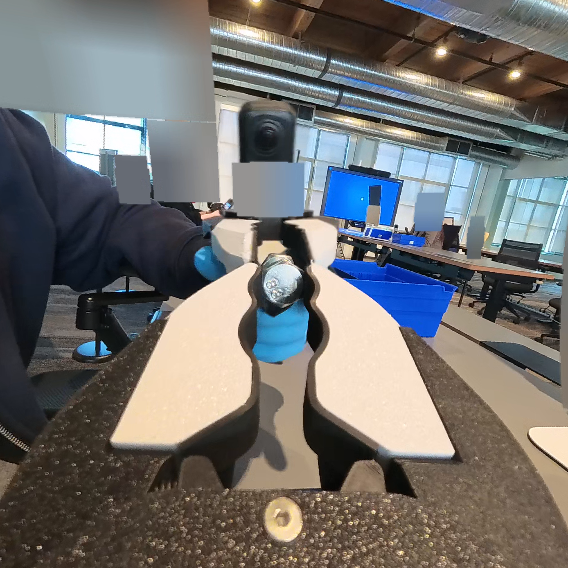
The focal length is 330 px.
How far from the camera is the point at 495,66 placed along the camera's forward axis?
4.05 metres

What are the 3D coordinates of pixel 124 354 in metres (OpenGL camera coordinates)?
(-0.040, -0.018, -0.082)

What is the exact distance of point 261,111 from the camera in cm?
24.7

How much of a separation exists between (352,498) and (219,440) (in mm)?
29

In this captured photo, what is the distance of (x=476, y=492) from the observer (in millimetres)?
58

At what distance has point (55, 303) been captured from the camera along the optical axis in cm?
246.9

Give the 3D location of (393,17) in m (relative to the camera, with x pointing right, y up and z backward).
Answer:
(1.185, 2.886, -3.644)

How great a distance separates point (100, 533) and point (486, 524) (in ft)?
0.20

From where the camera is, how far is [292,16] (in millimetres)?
3942

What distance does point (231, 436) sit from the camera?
70mm

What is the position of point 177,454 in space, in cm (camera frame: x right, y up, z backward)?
(-2.0, -3.3, -6.2)

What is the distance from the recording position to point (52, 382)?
455 millimetres

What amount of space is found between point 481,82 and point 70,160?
19.803ft

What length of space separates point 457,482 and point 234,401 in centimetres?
4.5

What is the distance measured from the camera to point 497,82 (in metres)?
4.70

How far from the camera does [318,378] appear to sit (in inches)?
3.08

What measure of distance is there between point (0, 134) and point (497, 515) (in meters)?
0.42

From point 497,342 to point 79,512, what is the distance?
75.9cm
